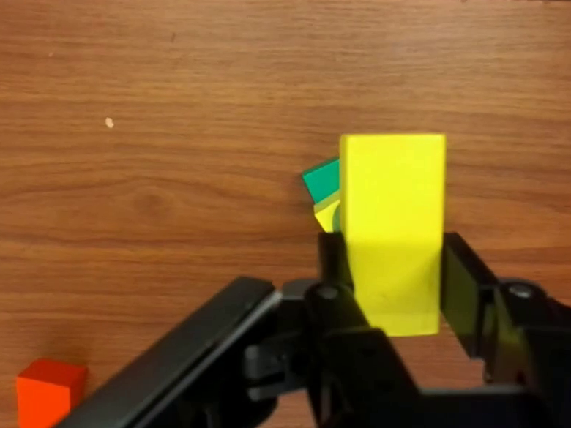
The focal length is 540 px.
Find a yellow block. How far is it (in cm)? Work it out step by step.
Location: (392, 165)
Edges: (343, 234), (442, 234)
Span in pixels = 442 - 343 = 99 px
Physical span ~ 3.0 cm
Distance = focal length * physical span / span in pixels = 540 * 3.0 / 99 = 16.4 cm
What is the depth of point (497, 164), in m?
0.298
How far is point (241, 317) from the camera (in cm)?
11.4
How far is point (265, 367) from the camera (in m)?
0.116
